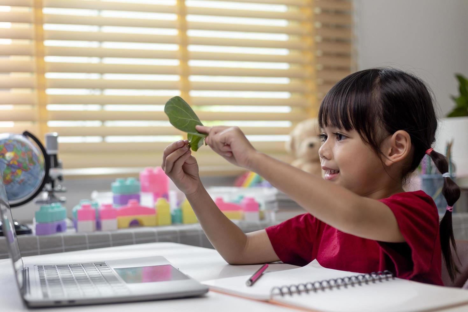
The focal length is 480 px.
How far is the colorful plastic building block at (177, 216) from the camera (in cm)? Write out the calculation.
Edge pixels: (177, 207), (177, 224)
Actual size: about 5.0 cm
Size in pixels = 224 - 207 = 17 px
Depth = focal length * actual size / size in pixels = 480 * 5.0 / 17 = 141.2 cm
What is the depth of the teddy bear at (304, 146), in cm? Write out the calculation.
Edge pixels: (313, 118), (315, 174)
Actual size: about 22.2 cm
Size in pixels = sqrt((315 - 313)^2 + (174 - 118)^2) = 56 px
Depth = focal length * actual size / size in pixels = 480 * 22.2 / 56 = 190.3 cm
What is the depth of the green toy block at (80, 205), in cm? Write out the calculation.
Edge pixels: (71, 210), (98, 210)
Actual size: about 7.4 cm
Size in pixels = 98 - 71 = 27 px
Depth = focal length * actual size / size in pixels = 480 * 7.4 / 27 = 131.6 cm
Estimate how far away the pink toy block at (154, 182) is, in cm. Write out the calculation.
Edge pixels: (154, 167), (154, 202)
Actual size: about 11.3 cm
Size in pixels = 202 - 167 = 35 px
Depth = focal length * actual size / size in pixels = 480 * 11.3 / 35 = 155.0 cm
